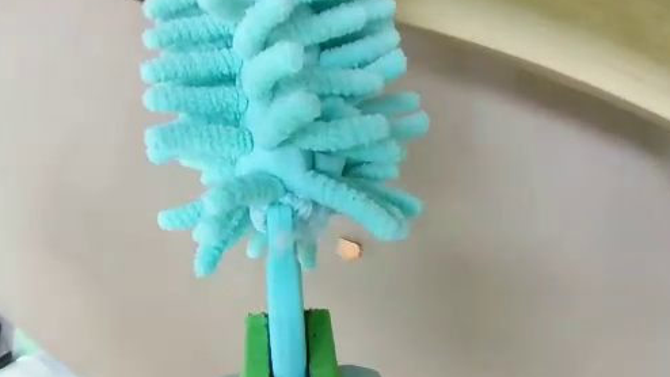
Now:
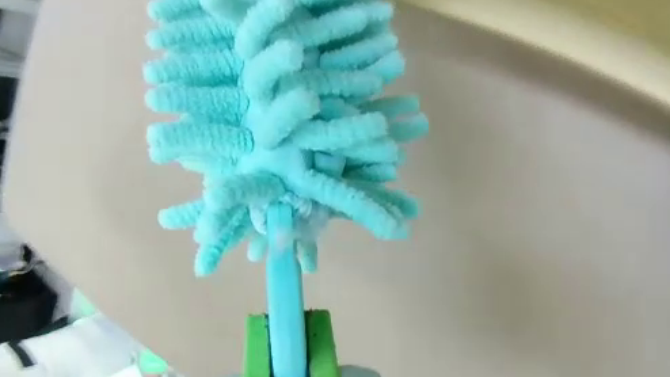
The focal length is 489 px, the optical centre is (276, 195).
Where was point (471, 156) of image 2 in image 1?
[428, 172]
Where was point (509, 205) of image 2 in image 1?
[471, 221]
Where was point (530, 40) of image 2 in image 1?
[507, 49]
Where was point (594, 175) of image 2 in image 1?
[559, 185]
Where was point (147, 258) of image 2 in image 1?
[89, 293]
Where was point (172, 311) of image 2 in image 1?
[119, 348]
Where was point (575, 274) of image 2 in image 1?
[544, 288]
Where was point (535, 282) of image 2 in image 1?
[502, 299]
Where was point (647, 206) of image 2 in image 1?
[615, 214]
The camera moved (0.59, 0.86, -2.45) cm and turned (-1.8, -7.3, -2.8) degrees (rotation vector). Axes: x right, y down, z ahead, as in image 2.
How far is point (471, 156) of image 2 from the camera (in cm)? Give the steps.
In image 1: (428, 172)
Lens distortion: too large to triangulate
Depth by eye ~ 34.7 cm
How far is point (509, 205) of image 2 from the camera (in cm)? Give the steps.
In image 1: (471, 221)
Lens distortion: too large to triangulate
Depth by eye ~ 33.3 cm
